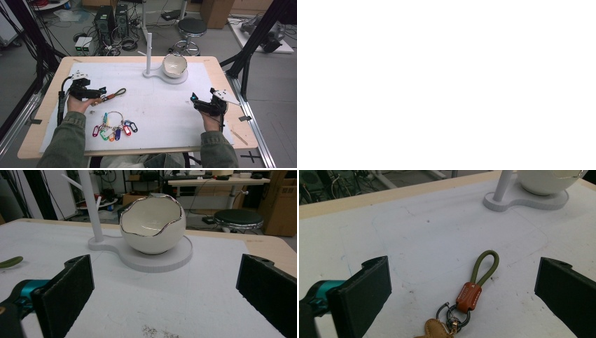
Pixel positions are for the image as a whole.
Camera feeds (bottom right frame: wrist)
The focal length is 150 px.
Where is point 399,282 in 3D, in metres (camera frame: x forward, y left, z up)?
(0.201, 0.065, -0.038)

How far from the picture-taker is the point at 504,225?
11.89 inches

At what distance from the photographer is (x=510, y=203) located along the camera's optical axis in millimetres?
342

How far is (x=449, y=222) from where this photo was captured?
0.288 meters

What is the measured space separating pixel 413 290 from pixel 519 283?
0.486 feet

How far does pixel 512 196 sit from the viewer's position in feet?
1.155

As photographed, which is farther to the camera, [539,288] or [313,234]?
[313,234]

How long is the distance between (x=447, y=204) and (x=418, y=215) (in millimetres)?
74

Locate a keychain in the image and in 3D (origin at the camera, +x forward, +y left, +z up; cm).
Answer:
[478, 280], at (21.5, -4.4, -3.7)

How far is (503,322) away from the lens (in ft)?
0.595

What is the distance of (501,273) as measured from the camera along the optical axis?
0.744ft

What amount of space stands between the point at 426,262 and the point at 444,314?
80 millimetres

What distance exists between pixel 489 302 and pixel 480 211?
20.1cm

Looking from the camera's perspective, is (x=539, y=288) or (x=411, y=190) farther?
(x=411, y=190)

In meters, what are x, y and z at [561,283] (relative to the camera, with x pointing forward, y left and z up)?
(0.076, -0.057, -0.015)

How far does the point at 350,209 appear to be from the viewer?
283 mm

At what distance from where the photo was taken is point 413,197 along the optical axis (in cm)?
32.9

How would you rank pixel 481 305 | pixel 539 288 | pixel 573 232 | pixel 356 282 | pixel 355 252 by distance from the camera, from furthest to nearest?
pixel 573 232, pixel 355 252, pixel 481 305, pixel 539 288, pixel 356 282
